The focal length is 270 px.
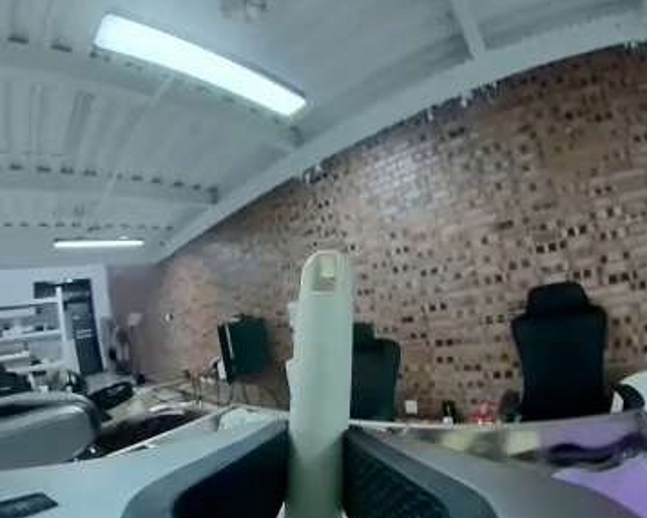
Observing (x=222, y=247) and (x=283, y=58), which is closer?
(x=283, y=58)

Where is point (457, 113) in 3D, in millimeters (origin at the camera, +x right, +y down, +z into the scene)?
(1339, -1484, 2505)

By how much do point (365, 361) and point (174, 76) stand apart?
10.629 feet

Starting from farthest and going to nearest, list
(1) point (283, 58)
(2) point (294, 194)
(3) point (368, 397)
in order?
(2) point (294, 194) → (1) point (283, 58) → (3) point (368, 397)

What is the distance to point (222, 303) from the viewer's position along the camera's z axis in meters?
4.72

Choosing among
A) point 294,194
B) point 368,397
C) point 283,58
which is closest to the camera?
point 368,397

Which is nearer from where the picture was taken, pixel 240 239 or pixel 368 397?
pixel 368 397

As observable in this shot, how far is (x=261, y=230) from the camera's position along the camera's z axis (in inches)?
163.50

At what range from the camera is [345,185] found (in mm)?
3266

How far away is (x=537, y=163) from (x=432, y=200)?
100.6cm

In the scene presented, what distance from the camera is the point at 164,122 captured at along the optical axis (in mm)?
3015

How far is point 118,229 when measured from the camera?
17.799ft

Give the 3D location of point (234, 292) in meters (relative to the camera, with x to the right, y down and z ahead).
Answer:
(-1.523, 0.559, 4.482)

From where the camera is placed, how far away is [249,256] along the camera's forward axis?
169.58 inches

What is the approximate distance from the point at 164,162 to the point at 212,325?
10.005 feet

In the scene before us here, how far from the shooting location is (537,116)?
6.733 ft

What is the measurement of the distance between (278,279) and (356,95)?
2649 mm

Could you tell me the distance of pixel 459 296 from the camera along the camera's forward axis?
2366 mm

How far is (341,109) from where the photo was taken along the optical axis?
3.38 m

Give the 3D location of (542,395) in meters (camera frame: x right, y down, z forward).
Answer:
(1.613, 0.929, 1.533)

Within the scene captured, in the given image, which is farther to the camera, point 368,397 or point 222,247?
point 222,247

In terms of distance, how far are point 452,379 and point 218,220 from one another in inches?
178.47

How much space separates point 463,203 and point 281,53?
90.08 inches
